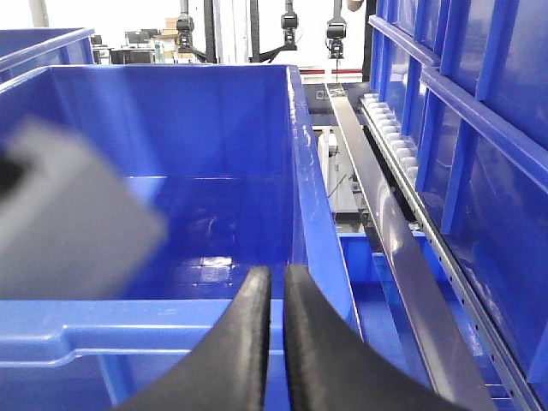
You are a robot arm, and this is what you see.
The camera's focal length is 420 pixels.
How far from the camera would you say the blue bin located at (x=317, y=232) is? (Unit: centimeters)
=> 23.4 cm
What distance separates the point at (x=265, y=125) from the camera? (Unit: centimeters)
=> 61.9 cm
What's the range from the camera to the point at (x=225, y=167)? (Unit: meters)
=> 0.652 m
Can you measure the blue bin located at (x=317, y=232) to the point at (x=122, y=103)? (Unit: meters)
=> 0.465 m
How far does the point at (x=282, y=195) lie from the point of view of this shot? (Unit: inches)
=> 23.7 in
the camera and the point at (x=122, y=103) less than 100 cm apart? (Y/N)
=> Y
